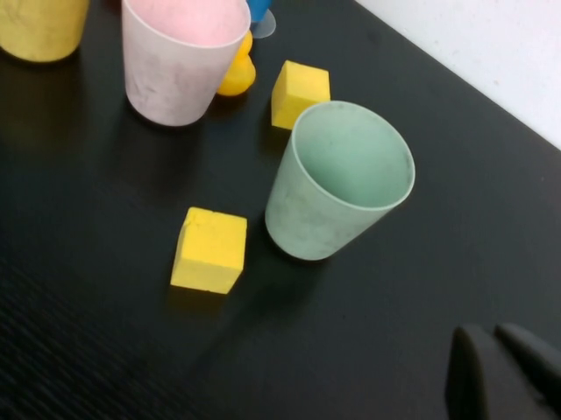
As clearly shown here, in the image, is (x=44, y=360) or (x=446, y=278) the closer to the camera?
(x=44, y=360)

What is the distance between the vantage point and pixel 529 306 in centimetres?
43.6

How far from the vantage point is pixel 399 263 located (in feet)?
1.347

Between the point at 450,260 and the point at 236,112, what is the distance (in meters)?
0.213

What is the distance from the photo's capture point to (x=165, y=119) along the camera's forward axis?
0.395 m

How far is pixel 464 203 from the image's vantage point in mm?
477

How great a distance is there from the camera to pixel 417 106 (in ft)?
1.748

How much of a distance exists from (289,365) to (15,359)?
0.509ft

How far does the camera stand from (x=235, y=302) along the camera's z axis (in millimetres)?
342

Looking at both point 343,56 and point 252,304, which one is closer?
point 252,304

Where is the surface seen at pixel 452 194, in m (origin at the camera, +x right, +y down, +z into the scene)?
(0.161, -0.019, 0.478)

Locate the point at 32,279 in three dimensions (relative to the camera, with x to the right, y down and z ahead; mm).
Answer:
(-137, 36, 305)

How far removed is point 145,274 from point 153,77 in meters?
0.131

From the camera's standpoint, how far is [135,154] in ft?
1.243

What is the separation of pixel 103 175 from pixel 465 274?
28.9 cm

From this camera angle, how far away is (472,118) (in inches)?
21.84

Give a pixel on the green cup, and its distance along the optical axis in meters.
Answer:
(342, 188), 0.393 meters
